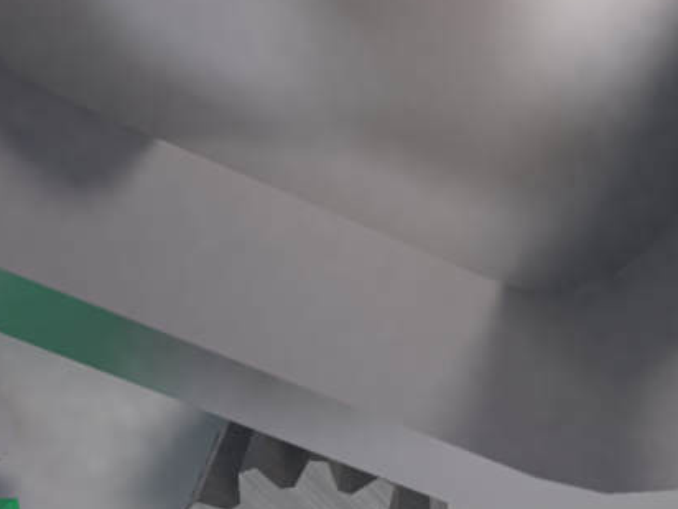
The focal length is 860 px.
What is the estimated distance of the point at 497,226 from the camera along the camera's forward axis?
0.09 meters

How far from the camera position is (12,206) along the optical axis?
61 millimetres

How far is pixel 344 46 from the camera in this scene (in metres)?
0.08

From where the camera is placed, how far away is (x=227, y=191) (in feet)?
0.27
